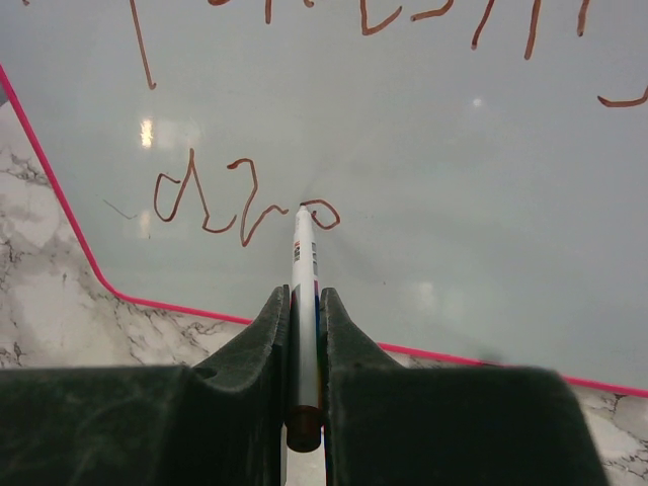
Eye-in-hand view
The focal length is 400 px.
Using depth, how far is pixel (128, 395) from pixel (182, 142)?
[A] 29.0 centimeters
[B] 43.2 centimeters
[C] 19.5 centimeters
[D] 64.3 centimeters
C
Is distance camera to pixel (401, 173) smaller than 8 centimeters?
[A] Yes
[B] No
B
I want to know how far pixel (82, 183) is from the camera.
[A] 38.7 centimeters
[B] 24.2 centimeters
B
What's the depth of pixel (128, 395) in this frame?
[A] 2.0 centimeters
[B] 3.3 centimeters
B
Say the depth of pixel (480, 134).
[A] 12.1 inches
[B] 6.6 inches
B
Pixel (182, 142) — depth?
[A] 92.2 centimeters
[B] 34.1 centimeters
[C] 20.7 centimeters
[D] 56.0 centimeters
C
